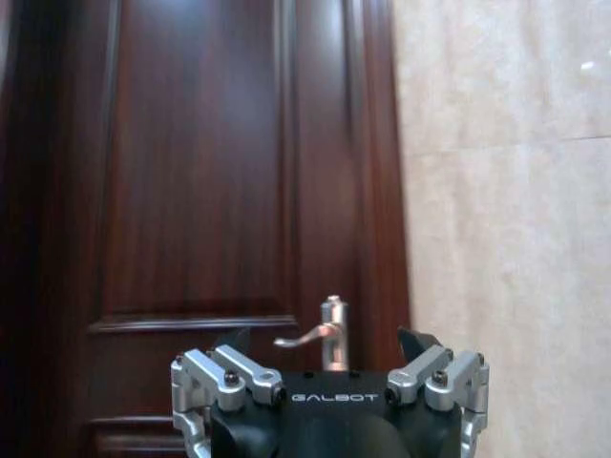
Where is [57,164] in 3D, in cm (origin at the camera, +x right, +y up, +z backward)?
(-57.2, 11.9, -69.8)

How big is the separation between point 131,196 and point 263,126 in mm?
308

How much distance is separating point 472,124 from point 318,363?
1.347 feet

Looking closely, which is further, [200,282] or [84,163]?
[84,163]

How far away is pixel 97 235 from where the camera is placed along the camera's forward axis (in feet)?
2.189

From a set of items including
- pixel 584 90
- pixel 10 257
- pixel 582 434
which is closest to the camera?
pixel 582 434

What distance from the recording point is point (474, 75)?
524mm

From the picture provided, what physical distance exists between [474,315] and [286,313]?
323 mm

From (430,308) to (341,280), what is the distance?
0.172 metres

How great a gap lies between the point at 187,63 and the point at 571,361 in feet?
2.687

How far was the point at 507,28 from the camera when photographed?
52.7cm

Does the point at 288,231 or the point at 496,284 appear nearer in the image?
the point at 496,284

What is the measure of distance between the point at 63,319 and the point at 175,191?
1.017 feet

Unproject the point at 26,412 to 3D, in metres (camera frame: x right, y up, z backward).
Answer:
(-0.569, -0.268, -0.620)

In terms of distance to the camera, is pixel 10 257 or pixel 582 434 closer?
pixel 582 434

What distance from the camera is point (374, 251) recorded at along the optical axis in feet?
1.588

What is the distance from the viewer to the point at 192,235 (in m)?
0.642

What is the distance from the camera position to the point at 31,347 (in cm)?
63.5

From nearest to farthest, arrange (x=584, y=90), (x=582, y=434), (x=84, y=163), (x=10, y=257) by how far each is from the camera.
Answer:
1. (x=582, y=434)
2. (x=584, y=90)
3. (x=10, y=257)
4. (x=84, y=163)

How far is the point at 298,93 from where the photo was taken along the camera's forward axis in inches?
25.65

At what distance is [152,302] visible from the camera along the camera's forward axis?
635 millimetres

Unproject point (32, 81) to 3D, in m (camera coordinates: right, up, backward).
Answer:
(-0.597, 0.247, -0.666)

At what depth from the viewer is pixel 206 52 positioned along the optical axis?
69.0 cm
